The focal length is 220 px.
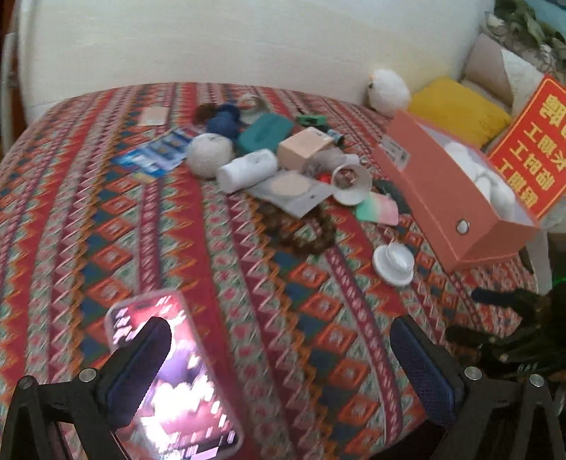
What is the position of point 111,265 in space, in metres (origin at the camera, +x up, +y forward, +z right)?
(-0.029, 0.157, -0.152)

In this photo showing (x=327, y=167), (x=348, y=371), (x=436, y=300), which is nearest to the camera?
(x=348, y=371)

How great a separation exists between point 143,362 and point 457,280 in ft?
1.257

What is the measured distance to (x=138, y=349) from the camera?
6.2 centimetres

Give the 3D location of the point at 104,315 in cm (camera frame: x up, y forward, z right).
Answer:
(-6.6, 13.0, -14.3)

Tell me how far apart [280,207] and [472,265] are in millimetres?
335

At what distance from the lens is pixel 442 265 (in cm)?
27.5

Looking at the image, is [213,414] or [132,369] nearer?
[132,369]

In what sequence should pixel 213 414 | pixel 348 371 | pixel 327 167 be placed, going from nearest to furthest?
pixel 213 414
pixel 348 371
pixel 327 167

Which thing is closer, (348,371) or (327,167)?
(348,371)

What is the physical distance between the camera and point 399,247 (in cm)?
25.2

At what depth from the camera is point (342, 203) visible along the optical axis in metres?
0.294

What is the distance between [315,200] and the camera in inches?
11.01

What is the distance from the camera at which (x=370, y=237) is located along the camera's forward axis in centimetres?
26.8

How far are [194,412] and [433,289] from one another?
0.294 metres

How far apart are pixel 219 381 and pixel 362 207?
0.882 feet

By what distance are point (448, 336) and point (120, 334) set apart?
1.106ft

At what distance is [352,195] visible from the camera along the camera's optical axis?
0.301 metres

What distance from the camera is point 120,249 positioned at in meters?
0.169

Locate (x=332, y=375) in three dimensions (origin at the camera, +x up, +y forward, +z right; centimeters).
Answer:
(-11.5, 15.3, 4.0)

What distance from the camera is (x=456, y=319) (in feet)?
0.719

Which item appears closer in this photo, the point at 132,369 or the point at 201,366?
the point at 132,369

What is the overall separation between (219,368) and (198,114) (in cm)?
40.9
